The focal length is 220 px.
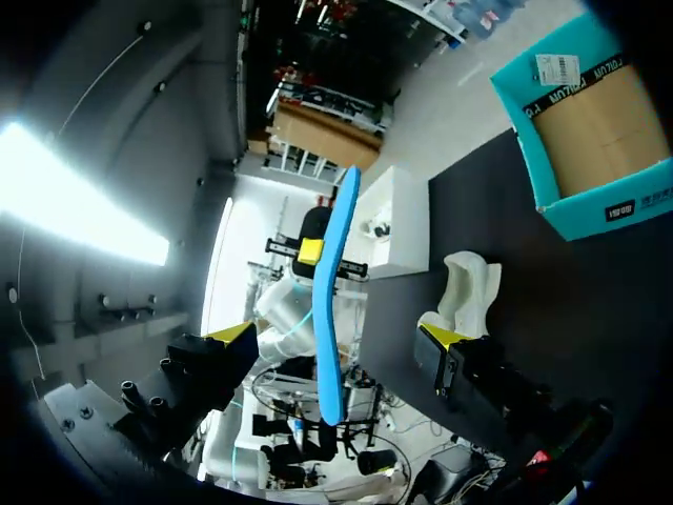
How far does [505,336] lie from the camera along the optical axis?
12.20 inches

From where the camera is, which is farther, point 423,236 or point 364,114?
point 364,114

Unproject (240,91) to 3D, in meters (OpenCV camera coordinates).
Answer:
(-1.721, -2.783, 2.973)

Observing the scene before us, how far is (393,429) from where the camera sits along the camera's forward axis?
1.413m

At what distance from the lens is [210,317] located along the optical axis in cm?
413.0

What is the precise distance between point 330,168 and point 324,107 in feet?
7.668

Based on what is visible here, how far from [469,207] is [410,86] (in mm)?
3099

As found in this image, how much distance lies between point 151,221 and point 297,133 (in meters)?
2.799

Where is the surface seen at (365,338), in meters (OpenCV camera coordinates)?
(0.119, 0.379, 0.873)

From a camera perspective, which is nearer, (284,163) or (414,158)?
(414,158)

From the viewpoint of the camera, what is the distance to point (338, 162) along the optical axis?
373.7cm

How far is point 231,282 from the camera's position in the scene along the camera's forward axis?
440.6 centimetres

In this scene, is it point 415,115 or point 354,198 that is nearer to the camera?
point 354,198

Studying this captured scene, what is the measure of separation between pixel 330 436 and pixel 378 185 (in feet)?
7.836

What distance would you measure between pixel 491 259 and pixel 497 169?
0.213m

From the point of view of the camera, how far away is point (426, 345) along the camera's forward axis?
95 mm

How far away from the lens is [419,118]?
7.252 feet

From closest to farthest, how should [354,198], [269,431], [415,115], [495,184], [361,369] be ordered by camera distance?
[354,198], [495,184], [361,369], [415,115], [269,431]

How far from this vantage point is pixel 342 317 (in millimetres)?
3427

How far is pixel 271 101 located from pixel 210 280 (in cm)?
410.4

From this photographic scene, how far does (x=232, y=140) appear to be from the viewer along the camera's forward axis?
3.966 metres

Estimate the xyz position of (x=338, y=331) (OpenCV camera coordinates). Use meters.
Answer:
(0.018, 1.367, 3.429)

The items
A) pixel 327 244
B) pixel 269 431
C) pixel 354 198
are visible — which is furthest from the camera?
pixel 269 431
